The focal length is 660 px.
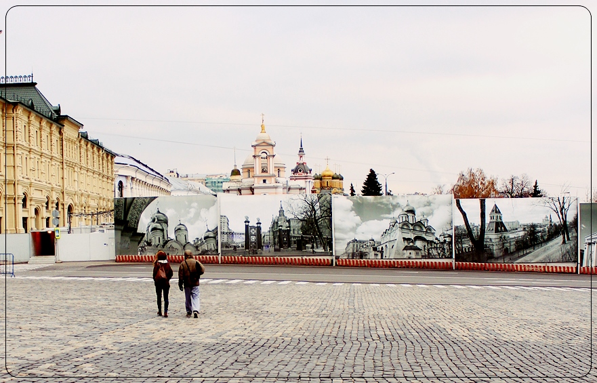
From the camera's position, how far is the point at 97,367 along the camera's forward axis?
8.96 m

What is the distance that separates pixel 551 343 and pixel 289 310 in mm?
6940

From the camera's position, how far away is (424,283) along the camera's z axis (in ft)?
93.7

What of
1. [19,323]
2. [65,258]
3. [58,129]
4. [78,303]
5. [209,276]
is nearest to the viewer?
[19,323]

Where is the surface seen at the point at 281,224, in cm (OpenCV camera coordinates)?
(-111, 214, 4356)

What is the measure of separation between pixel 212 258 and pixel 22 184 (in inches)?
772

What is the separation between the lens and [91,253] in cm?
4784

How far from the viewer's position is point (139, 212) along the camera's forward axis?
45938 millimetres

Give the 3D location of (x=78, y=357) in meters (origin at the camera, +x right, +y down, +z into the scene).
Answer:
(-3.19, 2.40, 9.60)

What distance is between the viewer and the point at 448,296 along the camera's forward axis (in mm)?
21641

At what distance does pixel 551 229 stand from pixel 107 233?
30.4 meters

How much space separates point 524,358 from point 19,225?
50460 mm

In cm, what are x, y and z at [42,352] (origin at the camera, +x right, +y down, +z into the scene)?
(-388, 243, 1004)

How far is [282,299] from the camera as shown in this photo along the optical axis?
1952 centimetres

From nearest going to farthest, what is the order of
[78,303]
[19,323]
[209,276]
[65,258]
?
[19,323] → [78,303] → [209,276] → [65,258]

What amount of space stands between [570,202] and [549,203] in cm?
117

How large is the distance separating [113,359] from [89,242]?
40329 millimetres

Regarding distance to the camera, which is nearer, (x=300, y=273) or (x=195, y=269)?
(x=195, y=269)

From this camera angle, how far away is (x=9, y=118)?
52125mm

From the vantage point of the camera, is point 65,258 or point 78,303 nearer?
point 78,303

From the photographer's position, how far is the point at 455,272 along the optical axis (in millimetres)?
37375

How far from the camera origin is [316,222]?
43.0m

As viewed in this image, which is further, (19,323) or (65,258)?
(65,258)
